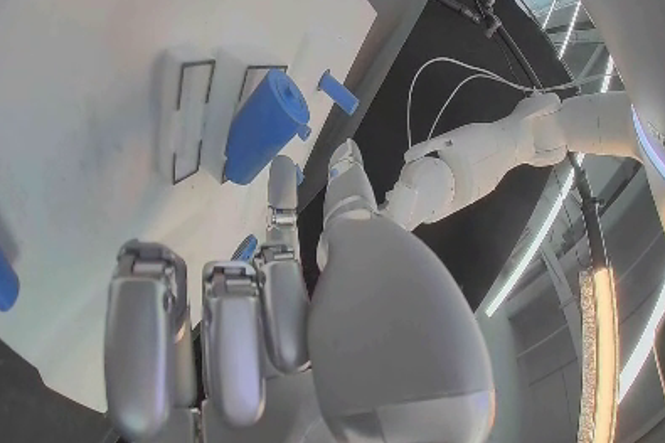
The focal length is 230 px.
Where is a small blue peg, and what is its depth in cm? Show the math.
Position in the image: (339, 90)
Endpoints: (321, 78), (355, 110)
Size in pixels = √((355 − 321)² + (110 − 78)²) = 47 px
True size ≈ 4.5 cm
Distance from the camera = focal length × true size ÷ size in pixels = 230 × 4.5 ÷ 47 = 22.0 cm
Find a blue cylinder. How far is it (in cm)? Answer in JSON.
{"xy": [266, 125], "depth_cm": 11.8}
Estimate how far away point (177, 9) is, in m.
0.06
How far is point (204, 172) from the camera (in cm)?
15.4
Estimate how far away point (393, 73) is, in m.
0.62
